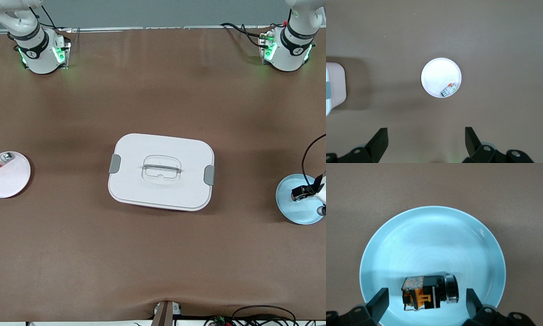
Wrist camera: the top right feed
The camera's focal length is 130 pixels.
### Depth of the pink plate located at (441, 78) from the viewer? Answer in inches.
Estimated at 24.1 in.

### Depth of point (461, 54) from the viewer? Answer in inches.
Estimated at 23.6 in.

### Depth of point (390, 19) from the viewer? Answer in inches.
Estimated at 22.8 in.

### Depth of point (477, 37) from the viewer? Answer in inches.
Estimated at 23.1 in.

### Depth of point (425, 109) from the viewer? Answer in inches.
Estimated at 25.2 in.

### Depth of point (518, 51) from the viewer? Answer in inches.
Estimated at 23.4 in.

